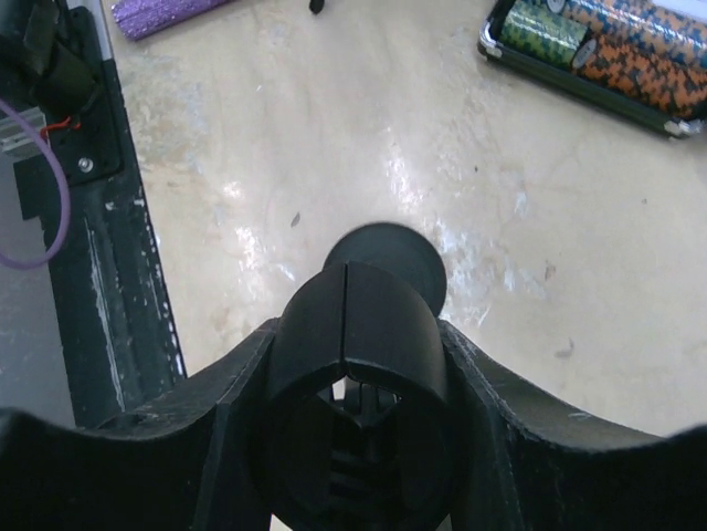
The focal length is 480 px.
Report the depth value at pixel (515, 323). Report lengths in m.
0.420m.
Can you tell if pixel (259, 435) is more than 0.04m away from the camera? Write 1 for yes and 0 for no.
1
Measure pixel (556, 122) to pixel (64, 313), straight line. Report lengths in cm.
50.8cm.
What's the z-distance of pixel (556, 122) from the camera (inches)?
17.6in.
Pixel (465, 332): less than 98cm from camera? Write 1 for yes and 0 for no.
1
